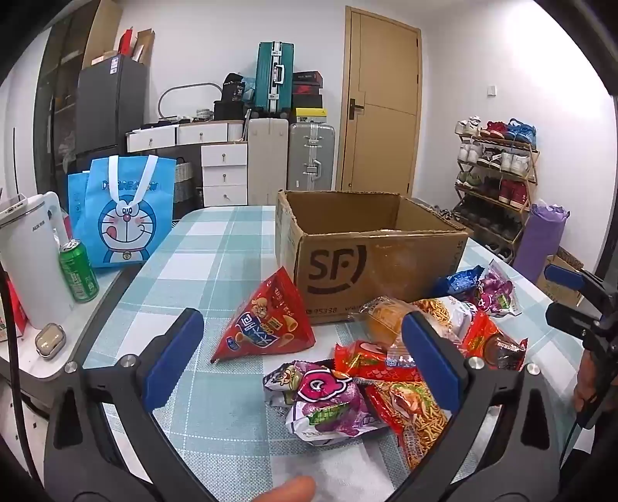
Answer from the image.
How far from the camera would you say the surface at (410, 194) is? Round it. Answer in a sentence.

It's roughly 256 cm from the lens.

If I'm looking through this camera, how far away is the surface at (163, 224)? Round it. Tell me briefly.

49 cm, roughly.

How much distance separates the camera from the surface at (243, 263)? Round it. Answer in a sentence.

The depth is 34 cm.

